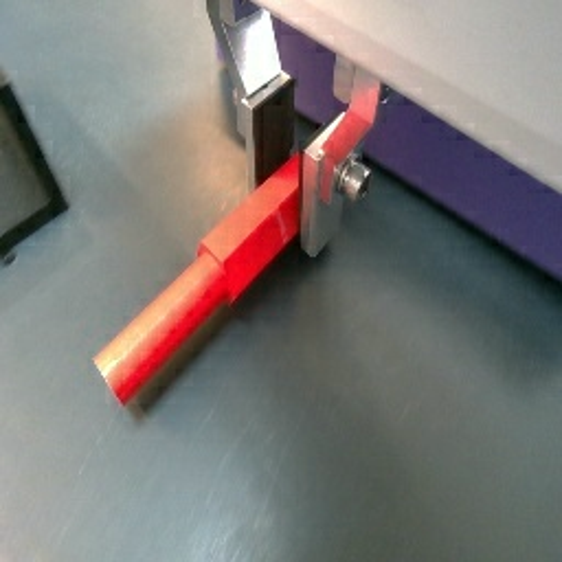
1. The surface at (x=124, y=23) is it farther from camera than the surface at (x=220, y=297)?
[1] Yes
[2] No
1
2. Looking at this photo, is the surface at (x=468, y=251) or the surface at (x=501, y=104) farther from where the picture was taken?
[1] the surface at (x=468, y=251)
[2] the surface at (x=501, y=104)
1
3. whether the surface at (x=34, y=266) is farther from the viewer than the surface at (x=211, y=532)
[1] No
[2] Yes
2
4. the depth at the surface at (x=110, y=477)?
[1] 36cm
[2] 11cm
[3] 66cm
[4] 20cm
2
